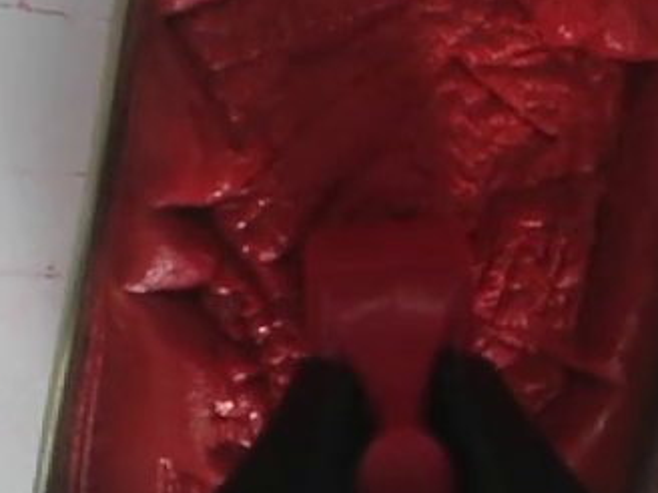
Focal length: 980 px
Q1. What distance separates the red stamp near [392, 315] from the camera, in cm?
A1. Estimated at 11.8 centimetres.

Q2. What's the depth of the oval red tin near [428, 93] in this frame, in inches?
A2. Roughly 5.5 inches.

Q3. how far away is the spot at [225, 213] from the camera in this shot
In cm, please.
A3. It's 14.2 centimetres away.

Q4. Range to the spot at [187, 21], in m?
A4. 0.138 metres, roughly.

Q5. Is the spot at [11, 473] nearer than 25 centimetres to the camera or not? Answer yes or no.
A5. yes

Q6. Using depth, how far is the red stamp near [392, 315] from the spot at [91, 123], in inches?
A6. Close to 2.4 inches.

